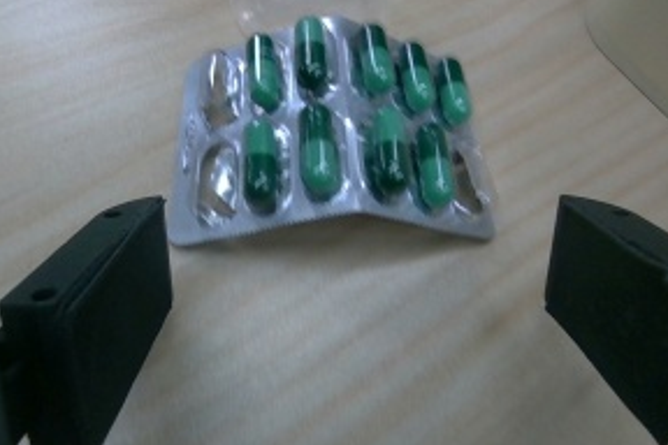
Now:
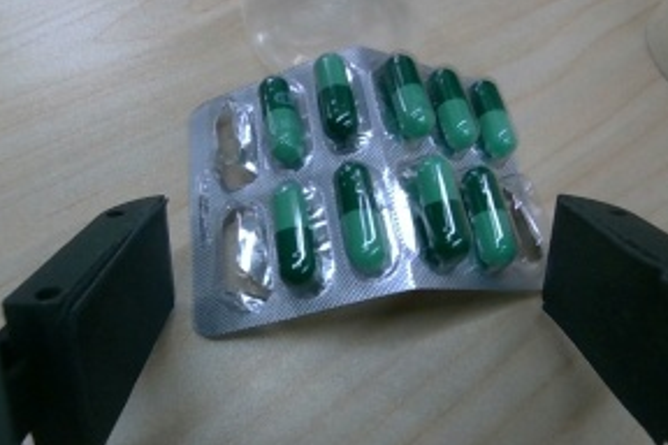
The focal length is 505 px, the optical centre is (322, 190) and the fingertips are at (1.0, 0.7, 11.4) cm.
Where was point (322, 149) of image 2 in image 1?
[294, 97]
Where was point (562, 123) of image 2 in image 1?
[507, 86]
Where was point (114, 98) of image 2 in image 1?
[112, 51]
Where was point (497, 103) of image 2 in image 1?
[458, 76]
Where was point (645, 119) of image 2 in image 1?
[580, 83]
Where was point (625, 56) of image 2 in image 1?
[565, 32]
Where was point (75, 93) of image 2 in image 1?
[76, 47]
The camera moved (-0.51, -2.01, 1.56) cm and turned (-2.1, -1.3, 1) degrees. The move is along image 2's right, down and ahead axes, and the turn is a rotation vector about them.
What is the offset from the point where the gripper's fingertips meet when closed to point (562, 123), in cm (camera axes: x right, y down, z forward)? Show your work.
Match in image 1: (507, 86)
Lens distortion: small
Corrected for the turn = (507, 86) rotated by (2.1, 1.3, -1) degrees = (520, 62)
Shift in y = 62 - 123 = -61 px
Pixels from centre = 62 - 190 = -128 px
Depth = (focal length * move down - pixels from centre * move ahead) / shift = (505 * (-2.01) - (-128) * 1.56) / (-61) = (-1015.05 - (-199.68)) / (-61) = -815.37 / (-61) = 13.4 cm
Right of the camera = (x - centre x) * depth / focal length = (562 - 322) * 13.4 / 505 = 6.4 cm
Down from the camera = (y - centre y) * depth / focal length = (123 - 190) * 13.4 / 505 = -1.8 cm
Offset = (right, down, depth) - fingertips = (6.4, -1.8, 13.4) - (1.0, 0.7, 11.4) = (5.4, -2.5, 2.0) cm
Between the fingers? no
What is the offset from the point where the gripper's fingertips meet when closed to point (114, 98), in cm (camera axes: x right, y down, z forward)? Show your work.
Match in image 1: (112, 51)
Lens distortion: small
Corrected for the turn = (112, 51) rotated by (2.1, 1.3, -1) degrees = (121, 36)
Shift in y = 36 - 98 = -62 px
Pixels from centre = 36 - 190 = -154 px
Depth = (focal length * move down - pixels from centre * move ahead) / shift = (505 * (-2.01) - (-154) * 1.56) / (-62) = (-1015.05 - (-240.24)) / (-62) = -774.81 / (-62) = 12.5 cm
Right of the camera = (x - centre x) * depth / focal length = (114 - 322) * 12.5 / 505 = -5.1 cm
Down from the camera = (y - centre y) * depth / focal length = (98 - 190) * 12.5 / 505 = -2.3 cm
Offset = (right, down, depth) - fingertips = (-5.1, -2.3, 12.5) - (1.0, 0.7, 11.4) = (-6.1, -3.0, 1.1) cm
Between the fingers? no
